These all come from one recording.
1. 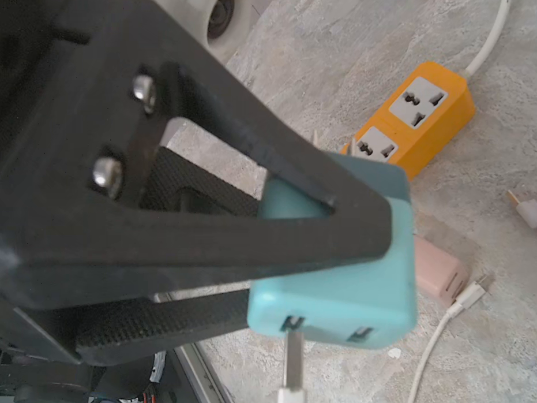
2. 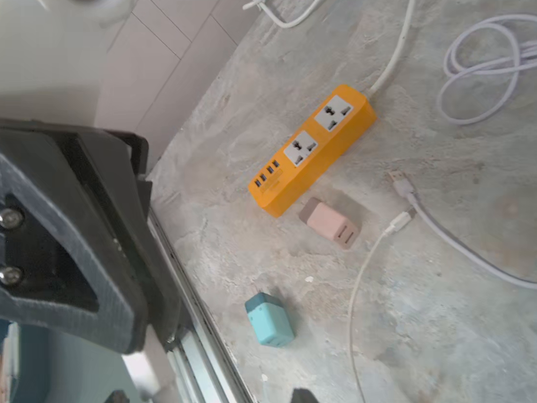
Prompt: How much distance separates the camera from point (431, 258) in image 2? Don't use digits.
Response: Thirty-one centimetres.

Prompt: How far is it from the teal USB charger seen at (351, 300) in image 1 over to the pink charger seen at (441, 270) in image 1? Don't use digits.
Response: Sixteen centimetres.

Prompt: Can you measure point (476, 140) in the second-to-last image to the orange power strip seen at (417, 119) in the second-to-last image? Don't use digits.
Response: Five centimetres.

